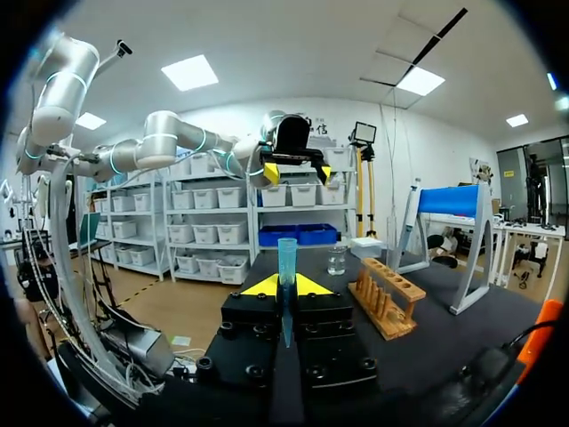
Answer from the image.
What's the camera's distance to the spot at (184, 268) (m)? about 2.092 meters
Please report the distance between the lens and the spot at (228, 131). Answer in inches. about 100.8 inches
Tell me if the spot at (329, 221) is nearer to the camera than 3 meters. yes
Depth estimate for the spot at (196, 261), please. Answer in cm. about 213.0 centimeters
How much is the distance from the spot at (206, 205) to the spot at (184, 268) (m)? about 0.897 meters
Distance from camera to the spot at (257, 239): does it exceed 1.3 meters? yes
